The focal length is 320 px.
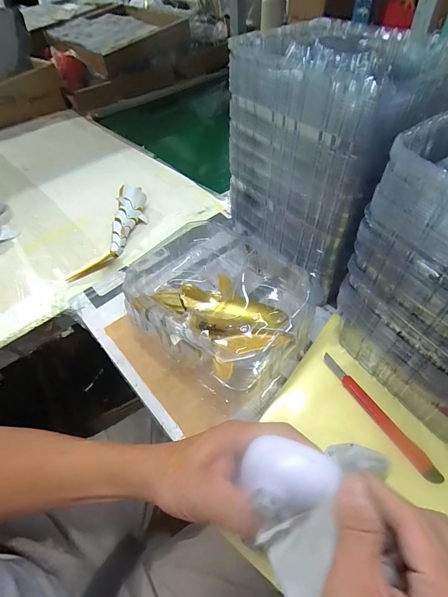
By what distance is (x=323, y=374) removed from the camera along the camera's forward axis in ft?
1.228

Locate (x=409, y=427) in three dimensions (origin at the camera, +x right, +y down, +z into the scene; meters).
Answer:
(0.196, 0.136, 0.333)

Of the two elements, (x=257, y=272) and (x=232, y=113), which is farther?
(x=257, y=272)

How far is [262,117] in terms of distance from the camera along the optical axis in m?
0.336

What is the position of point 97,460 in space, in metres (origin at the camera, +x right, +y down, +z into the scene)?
(-0.115, 0.147, 0.286)

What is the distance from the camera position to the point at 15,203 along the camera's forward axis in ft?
2.217

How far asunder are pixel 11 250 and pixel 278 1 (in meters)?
1.380

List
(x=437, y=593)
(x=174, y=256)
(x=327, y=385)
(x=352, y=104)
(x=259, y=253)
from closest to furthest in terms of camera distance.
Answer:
(x=437, y=593) → (x=352, y=104) → (x=327, y=385) → (x=259, y=253) → (x=174, y=256)

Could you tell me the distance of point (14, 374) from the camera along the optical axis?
39.23 inches

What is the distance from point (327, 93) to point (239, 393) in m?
0.307

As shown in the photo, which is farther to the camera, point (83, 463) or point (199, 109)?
point (199, 109)

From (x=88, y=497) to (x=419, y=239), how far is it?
353 millimetres

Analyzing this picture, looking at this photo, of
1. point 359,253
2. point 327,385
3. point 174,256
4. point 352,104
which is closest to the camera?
point 352,104

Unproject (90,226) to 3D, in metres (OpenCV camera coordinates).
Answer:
(-0.243, -0.131, 0.573)

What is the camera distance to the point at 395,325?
29.8 cm

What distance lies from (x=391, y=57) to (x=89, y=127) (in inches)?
32.94

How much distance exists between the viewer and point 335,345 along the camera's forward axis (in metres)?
0.406

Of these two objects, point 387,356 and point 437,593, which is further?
point 387,356

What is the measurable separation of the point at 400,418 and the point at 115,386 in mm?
738

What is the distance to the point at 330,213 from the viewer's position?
0.332m

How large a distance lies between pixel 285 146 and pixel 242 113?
0.240ft

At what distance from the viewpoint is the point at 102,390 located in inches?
34.90

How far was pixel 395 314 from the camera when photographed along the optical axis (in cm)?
29.3
